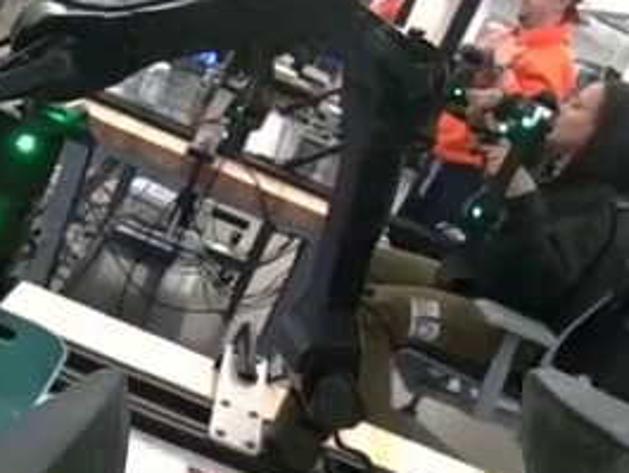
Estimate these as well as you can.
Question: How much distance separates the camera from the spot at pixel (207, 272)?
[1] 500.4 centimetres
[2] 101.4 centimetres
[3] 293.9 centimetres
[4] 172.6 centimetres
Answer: [3]

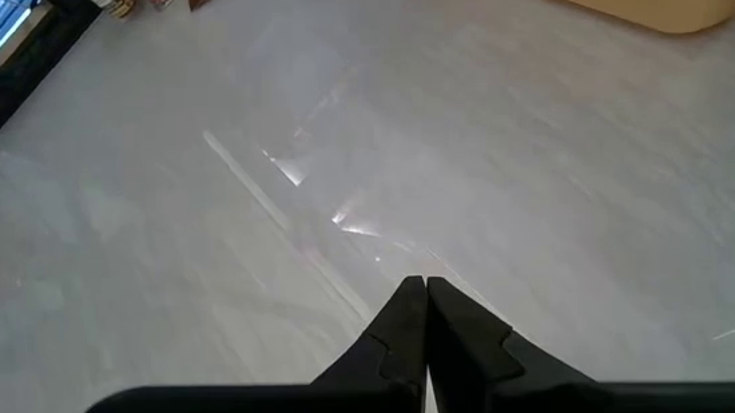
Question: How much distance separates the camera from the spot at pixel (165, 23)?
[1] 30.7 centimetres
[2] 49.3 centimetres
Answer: [2]

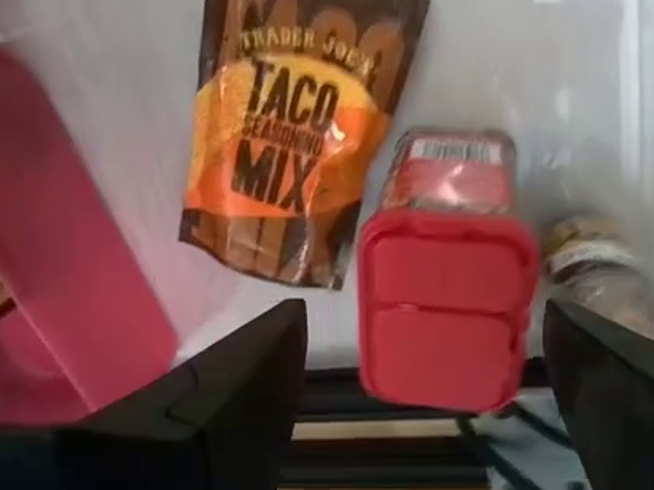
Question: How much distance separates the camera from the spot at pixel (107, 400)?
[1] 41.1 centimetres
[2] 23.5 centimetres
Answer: [2]

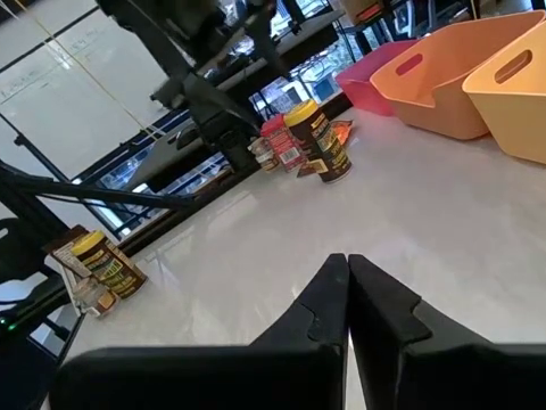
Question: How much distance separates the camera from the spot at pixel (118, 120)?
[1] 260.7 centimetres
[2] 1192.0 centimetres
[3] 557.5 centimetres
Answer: [1]

